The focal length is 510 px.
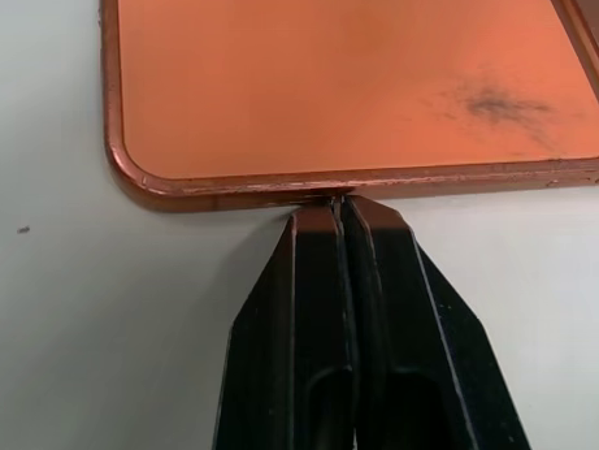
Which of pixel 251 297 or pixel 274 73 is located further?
pixel 274 73

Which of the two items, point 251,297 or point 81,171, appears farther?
point 81,171

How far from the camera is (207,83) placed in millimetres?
96

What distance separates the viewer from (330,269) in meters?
0.068

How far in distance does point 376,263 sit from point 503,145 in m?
0.056

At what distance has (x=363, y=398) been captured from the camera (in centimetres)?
6.1

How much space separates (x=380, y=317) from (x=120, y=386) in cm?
4.9

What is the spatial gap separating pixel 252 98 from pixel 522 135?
5.9cm

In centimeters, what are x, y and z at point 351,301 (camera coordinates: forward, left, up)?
(6.6, -0.7, -1.0)

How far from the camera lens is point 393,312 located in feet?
0.203

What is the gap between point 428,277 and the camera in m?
0.068

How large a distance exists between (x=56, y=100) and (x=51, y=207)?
0.078 ft

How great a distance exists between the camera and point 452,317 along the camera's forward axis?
64 mm

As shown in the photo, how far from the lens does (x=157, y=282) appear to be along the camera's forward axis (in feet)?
0.307

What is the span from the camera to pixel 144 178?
0.295 feet

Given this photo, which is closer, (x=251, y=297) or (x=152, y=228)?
(x=251, y=297)

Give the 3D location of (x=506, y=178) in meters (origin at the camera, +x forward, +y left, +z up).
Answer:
(0.106, -0.044, 0.010)

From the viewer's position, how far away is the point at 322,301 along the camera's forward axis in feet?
0.209

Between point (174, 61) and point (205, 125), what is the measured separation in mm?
15

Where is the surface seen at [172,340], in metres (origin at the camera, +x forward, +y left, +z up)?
(0.090, 0.023, -0.020)
